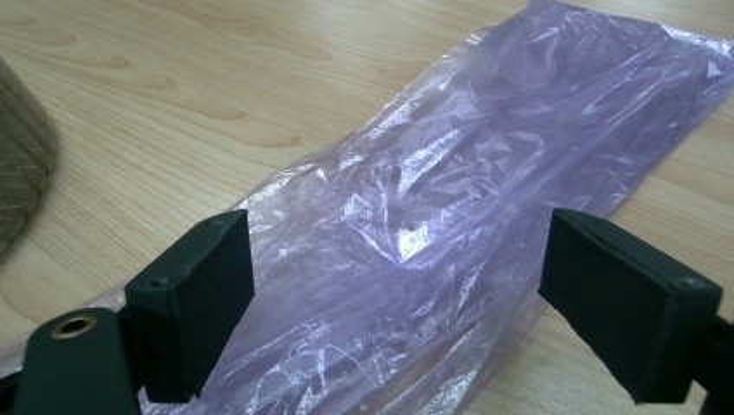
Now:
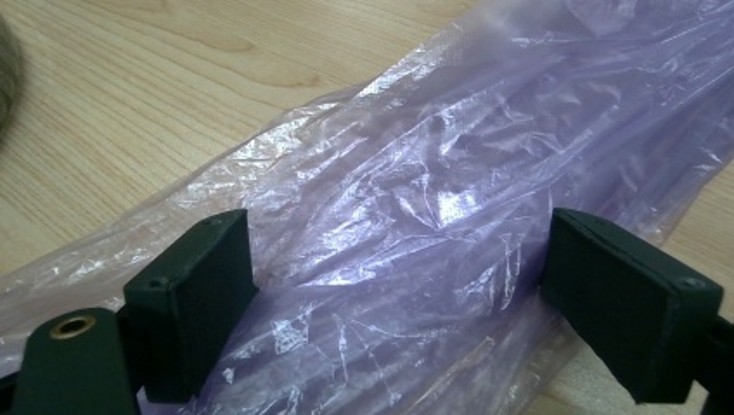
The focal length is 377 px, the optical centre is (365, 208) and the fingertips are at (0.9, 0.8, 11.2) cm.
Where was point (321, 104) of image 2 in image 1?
[300, 166]
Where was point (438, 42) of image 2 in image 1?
[397, 102]
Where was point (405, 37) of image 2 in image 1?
[369, 99]
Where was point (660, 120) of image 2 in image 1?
[574, 161]
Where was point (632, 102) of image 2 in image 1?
[552, 148]
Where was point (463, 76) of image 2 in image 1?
[417, 132]
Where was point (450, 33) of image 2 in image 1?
[407, 94]
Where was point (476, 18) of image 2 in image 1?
[427, 80]
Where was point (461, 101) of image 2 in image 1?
[415, 152]
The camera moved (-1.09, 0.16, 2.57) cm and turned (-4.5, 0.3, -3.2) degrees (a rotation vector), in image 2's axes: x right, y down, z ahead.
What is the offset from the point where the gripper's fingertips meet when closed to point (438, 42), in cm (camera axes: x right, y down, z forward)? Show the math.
Match in image 1: (397, 102)
Lens distortion: small
With the camera's turn undone = (397, 102) rotated by (4.5, -0.3, 3.2) degrees = (403, 71)
Shift in x = 403 − 438 = -35 px
Pixels from centre = 403 − 365 = 38 px
Depth = (focal length × move right − pixels from centre × move ahead) ÷ shift = (377 × (-1.09) − 38 × 2.57) ÷ (-35) = (-410.93 − 97.66) ÷ (-35) = -508.59 ÷ (-35) = 14.5 cm
Right of the camera = (x − centre x) × depth ÷ focal length = (438 − 365) × 14.5 ÷ 377 = 2.8 cm
Down from the camera = (y − centre y) × depth ÷ focal length = (42 − 208) × 14.5 ÷ 377 = -6.4 cm
From the fingertips = (right, down, depth) − fingertips = (2.8, -6.4, 14.5) − (0.9, 0.8, 11.2) = (1.9, -7.2, 3.3) cm
Is that point where the fingertips would close? no
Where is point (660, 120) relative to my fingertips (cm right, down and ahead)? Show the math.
Match in image 1: (574, 161)
Lens distortion: small
With the camera's turn undone = (574, 161) rotated by (4.5, -0.3, 3.2) degrees = (577, 143)
Shift in x = 577 − 660 = -83 px
Pixels from centre = 577 − 365 = 212 px
Depth = (focal length × move right − pixels from centre × move ahead) ÷ shift = (377 × (-1.09) − 212 × 2.57) ÷ (-83) = (-410.93 − 544.84) ÷ (-83) = -955.77 ÷ (-83) = 11.5 cm
Right of the camera = (x − centre x) × depth ÷ focal length = (660 − 365) × 11.5 ÷ 377 = 9.0 cm
Down from the camera = (y − centre y) × depth ÷ focal length = (120 − 208) × 11.5 ÷ 377 = -2.7 cm
From the fingertips = (right, down, depth) − fingertips = (9.0, -2.7, 11.5) − (0.9, 0.8, 11.2) = (8.1, -3.5, 0.3) cm
Is that point where the fingertips would close? no
